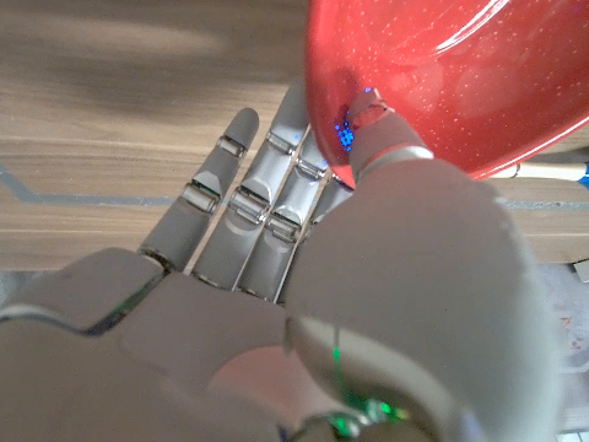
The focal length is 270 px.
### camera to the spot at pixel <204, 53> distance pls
16.6 centimetres.

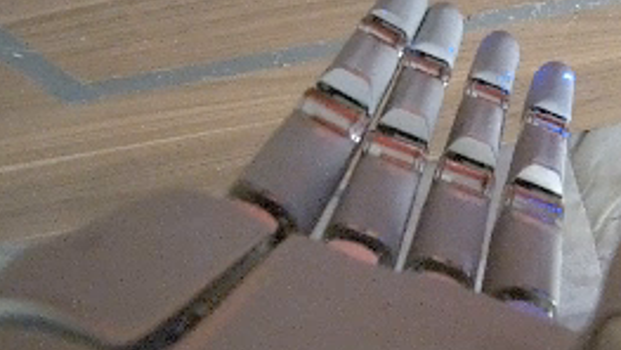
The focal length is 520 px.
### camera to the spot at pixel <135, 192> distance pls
52.9 centimetres.

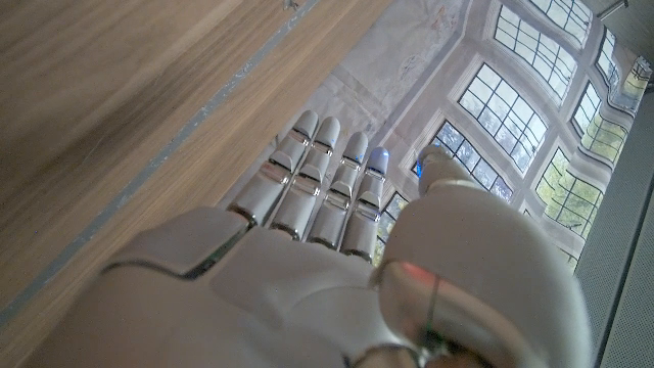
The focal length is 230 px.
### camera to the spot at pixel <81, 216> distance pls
17.7 centimetres.

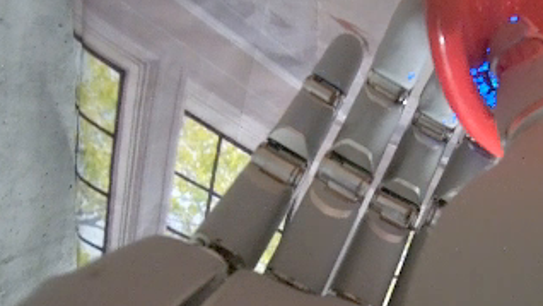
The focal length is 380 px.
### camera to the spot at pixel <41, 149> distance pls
71.9 centimetres.

